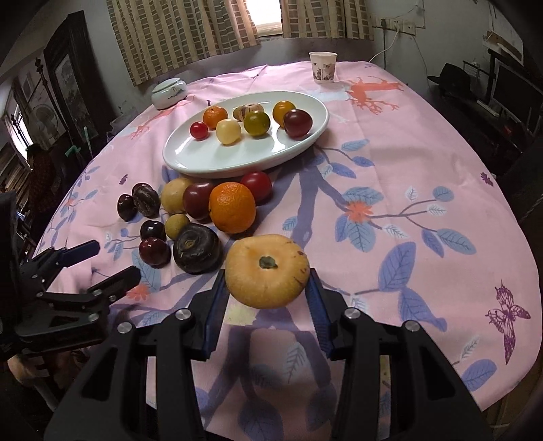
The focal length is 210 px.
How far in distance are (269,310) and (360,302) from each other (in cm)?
6.7

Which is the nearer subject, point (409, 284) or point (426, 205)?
point (409, 284)

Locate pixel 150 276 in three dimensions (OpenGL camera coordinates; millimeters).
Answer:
(-119, -55, -181)

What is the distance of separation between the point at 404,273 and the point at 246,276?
121 mm

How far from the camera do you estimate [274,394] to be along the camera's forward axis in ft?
0.296

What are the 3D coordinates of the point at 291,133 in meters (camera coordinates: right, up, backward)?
(0.030, 0.117, -0.257)

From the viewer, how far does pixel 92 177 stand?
0.374 meters

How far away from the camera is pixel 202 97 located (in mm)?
513

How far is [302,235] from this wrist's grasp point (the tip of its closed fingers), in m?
0.064

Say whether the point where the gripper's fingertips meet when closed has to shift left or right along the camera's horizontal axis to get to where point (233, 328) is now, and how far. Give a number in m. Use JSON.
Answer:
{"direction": "left", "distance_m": 0.024}

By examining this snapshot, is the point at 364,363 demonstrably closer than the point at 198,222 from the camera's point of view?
Yes

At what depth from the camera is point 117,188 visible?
30.8cm

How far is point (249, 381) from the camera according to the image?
96 mm

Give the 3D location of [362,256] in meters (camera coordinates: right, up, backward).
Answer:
(0.076, -0.028, -0.154)

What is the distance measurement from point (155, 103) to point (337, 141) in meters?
0.657

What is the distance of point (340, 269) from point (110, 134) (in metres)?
1.721

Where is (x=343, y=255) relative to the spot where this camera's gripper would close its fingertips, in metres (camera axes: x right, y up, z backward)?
(0.059, 0.009, -0.031)

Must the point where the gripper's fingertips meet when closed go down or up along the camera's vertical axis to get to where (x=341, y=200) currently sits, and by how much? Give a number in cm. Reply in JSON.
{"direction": "up", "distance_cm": 5.8}

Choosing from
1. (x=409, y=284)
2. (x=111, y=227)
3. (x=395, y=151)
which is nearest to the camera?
(x=409, y=284)

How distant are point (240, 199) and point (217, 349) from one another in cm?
11.6

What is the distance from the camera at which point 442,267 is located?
12.4 centimetres

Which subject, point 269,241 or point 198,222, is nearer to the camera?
point 269,241

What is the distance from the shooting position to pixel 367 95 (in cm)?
34.3

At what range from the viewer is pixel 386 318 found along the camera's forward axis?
0.118 m

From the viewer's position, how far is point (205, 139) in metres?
0.319

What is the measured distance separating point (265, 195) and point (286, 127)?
0.370 ft

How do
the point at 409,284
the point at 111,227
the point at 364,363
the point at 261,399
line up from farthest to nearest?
the point at 111,227
the point at 409,284
the point at 261,399
the point at 364,363
